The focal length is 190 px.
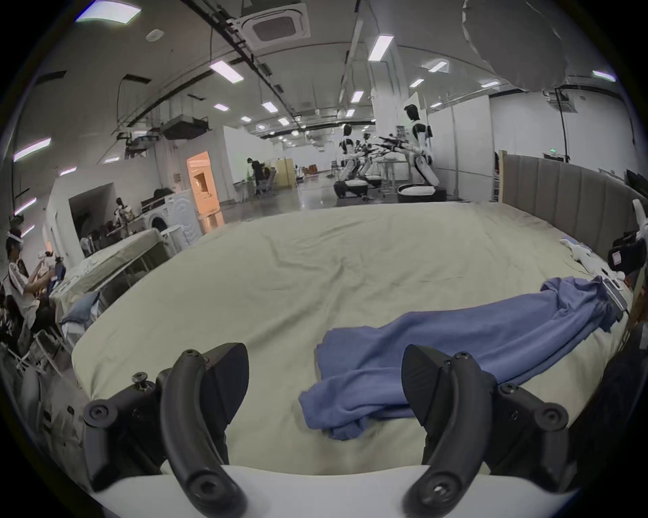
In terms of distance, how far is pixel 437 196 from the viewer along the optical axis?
7.432ft

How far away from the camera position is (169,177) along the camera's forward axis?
519.1cm

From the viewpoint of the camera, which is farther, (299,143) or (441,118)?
(299,143)

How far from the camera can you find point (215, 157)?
581.6 centimetres

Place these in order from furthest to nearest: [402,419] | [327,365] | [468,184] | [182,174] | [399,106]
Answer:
[182,174], [399,106], [468,184], [327,365], [402,419]

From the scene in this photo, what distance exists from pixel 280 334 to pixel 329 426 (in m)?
0.165

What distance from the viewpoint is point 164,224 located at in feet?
6.293

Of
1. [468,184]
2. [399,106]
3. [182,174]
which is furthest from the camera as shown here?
[182,174]

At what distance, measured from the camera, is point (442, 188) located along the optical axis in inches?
89.51

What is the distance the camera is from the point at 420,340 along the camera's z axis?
215 millimetres

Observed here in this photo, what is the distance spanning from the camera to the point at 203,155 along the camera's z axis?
5845mm

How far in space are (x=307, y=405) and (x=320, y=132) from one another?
337.59 inches

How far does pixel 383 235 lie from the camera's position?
1.951 ft

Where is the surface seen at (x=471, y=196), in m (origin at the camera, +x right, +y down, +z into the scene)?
(2.472, -1.062, 2.481)

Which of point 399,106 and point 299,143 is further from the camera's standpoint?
point 299,143

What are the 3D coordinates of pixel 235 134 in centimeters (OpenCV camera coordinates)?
(-355.5, -502.1, 607.8)

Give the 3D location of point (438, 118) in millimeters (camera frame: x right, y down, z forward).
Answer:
(2295, -2865, 2711)

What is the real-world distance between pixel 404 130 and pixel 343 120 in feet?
11.215

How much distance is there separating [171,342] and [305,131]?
336.55 inches

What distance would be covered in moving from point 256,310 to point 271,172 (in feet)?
23.937

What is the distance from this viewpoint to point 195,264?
606 millimetres

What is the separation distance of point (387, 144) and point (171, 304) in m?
2.917

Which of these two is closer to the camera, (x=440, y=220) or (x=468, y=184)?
(x=440, y=220)
